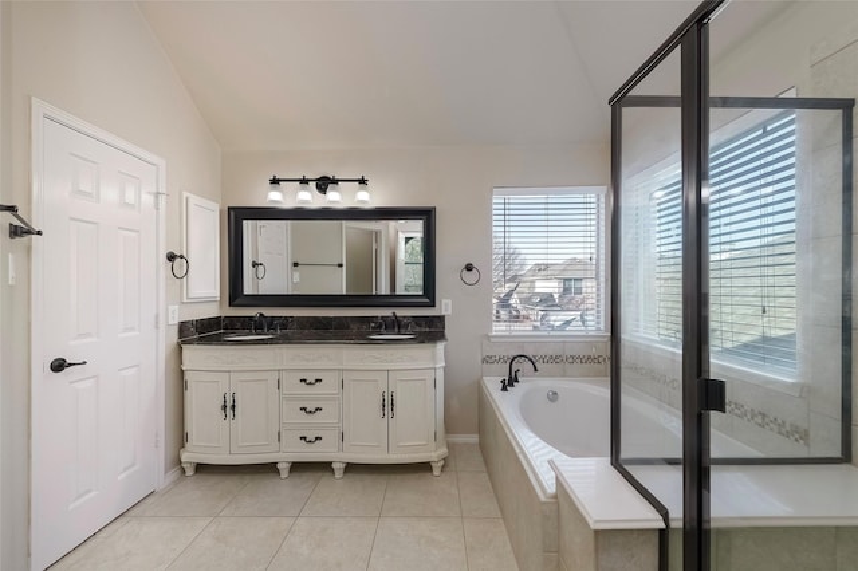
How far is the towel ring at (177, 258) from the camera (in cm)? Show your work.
Edge pixels: (177, 253), (177, 279)
Actual span: about 17.6 cm
Span in pixels = 279 - 253 = 26 px
Focal length: about 360 px
Depth = focal length * actual span / span in pixels = 360 * 17.6 / 26 = 243.7 cm
